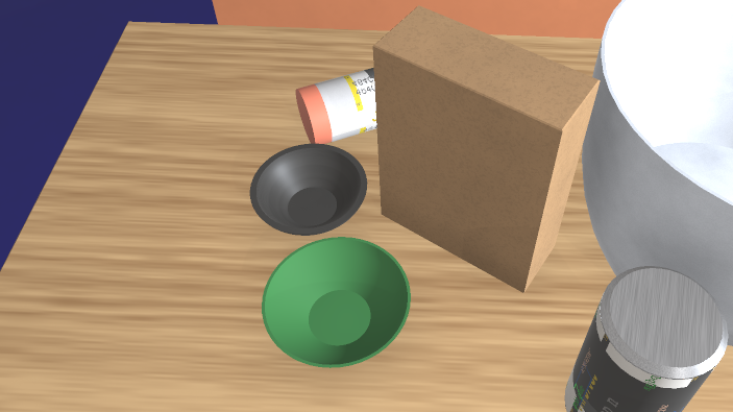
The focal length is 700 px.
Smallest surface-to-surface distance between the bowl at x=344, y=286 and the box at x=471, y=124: 4.1 centimeters
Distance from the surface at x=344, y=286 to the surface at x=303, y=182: 10.2 centimeters
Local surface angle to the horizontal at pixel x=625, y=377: 90 degrees
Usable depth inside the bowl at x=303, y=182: 2.5 centimeters
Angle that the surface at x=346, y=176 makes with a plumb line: 40 degrees
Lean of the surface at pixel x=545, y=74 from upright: 90 degrees
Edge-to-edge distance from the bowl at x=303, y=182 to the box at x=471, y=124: 1.0 centimeters
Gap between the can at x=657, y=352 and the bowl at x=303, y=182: 18.8 centimeters
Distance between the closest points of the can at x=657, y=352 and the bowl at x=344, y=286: 11.2 centimeters
